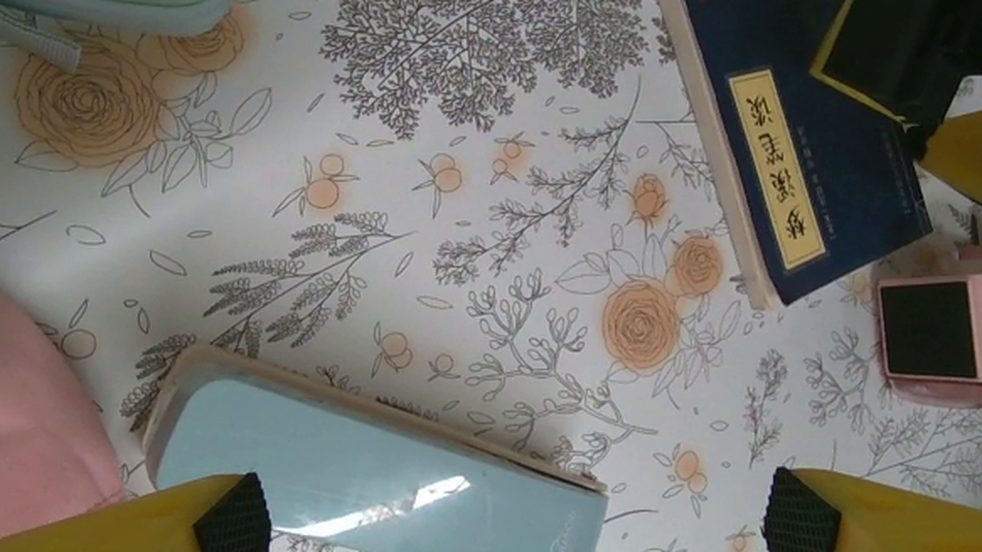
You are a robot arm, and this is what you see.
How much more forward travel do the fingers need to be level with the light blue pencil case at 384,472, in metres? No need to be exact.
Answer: About 0.06 metres.
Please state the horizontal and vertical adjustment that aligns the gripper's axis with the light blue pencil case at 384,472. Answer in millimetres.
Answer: The gripper should go 35 millimetres to the left and 56 millimetres down.
